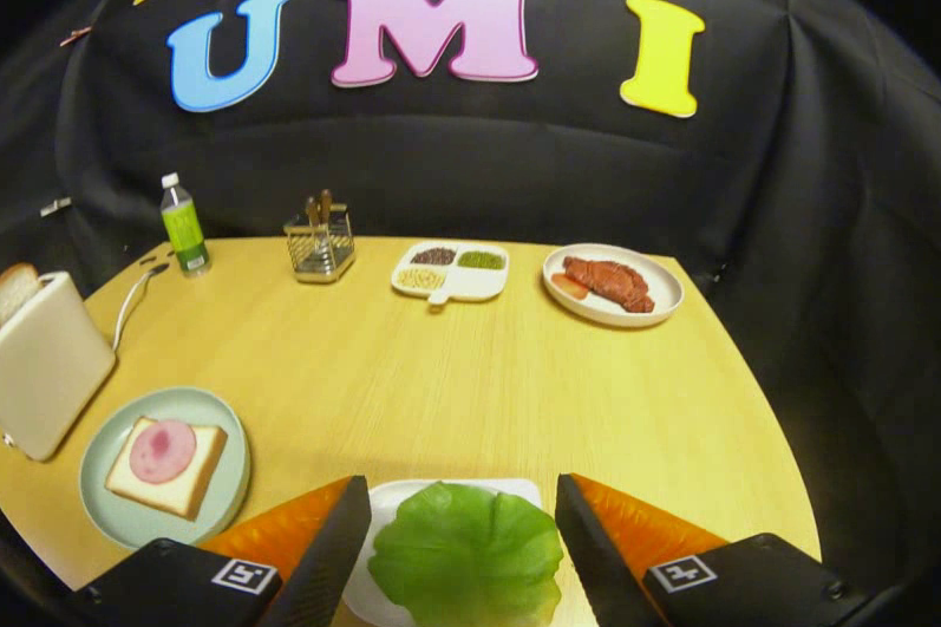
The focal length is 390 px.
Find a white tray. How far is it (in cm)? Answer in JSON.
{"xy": [474, 283], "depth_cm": 51.5}
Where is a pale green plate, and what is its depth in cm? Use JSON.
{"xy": [158, 404], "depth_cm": 29.5}
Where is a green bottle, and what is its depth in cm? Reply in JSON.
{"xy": [180, 215], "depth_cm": 50.7}
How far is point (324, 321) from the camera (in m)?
0.474
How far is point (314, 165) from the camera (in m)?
0.647
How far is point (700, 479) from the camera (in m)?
0.266
